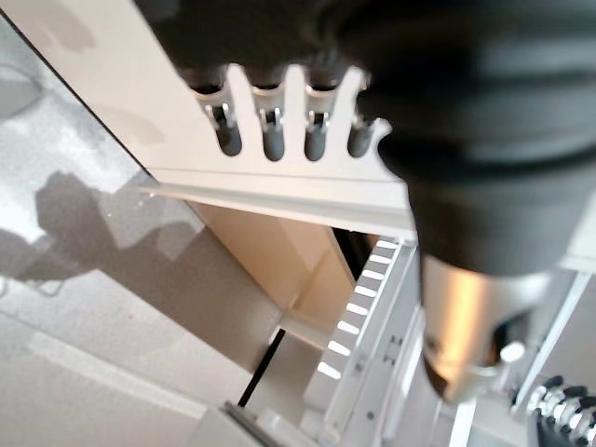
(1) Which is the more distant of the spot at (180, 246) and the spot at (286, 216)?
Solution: the spot at (180, 246)
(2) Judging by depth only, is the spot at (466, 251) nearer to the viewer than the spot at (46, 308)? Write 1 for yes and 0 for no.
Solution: 1
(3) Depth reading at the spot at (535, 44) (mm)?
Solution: 41 millimeters
